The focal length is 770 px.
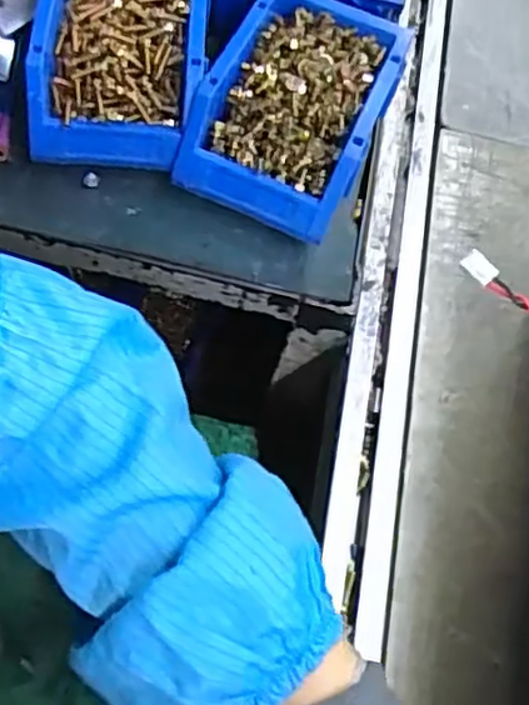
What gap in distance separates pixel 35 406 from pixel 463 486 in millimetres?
270

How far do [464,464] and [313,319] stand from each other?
5.00 inches

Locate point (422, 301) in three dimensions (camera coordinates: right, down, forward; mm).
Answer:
(106, -35, 520)

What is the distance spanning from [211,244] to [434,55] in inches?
10.43

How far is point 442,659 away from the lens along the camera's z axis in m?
0.449

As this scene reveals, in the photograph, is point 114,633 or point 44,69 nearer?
point 114,633

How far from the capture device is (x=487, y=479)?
0.479m

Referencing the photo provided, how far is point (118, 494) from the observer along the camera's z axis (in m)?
0.335

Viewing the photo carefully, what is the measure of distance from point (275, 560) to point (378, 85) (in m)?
0.292

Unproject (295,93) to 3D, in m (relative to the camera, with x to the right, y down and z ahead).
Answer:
(0.020, -0.165, 0.472)

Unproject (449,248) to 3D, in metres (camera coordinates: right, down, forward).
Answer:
(0.130, -0.074, 0.537)

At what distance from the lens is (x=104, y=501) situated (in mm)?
335

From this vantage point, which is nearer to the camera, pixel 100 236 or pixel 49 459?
pixel 49 459

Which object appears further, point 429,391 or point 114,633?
point 429,391

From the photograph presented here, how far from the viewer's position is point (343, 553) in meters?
0.473

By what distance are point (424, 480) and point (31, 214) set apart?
0.291m

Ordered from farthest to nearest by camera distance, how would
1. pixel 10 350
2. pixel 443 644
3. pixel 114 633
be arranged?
pixel 443 644 > pixel 114 633 > pixel 10 350

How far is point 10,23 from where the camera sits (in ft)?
1.709

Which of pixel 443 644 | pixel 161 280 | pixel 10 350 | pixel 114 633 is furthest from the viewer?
pixel 161 280

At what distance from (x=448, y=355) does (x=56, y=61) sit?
0.314 meters

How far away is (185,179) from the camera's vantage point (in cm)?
48.3

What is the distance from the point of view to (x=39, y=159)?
1.571ft

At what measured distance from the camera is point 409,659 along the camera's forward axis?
44.8 cm
